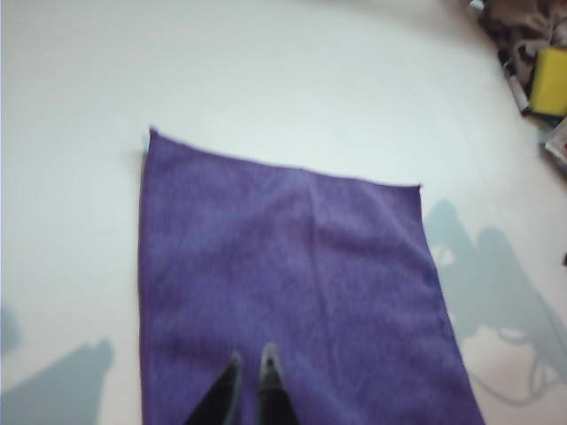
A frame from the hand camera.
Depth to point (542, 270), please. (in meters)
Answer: Approximately 0.542 m.
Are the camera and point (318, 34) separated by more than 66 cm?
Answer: no
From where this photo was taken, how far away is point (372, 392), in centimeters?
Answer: Around 32.9 cm.
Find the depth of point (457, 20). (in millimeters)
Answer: 726 mm.
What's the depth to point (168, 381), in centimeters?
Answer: It's roughly 25.3 cm from the lens.
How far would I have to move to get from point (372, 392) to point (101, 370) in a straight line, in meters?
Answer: About 0.207 m apart.
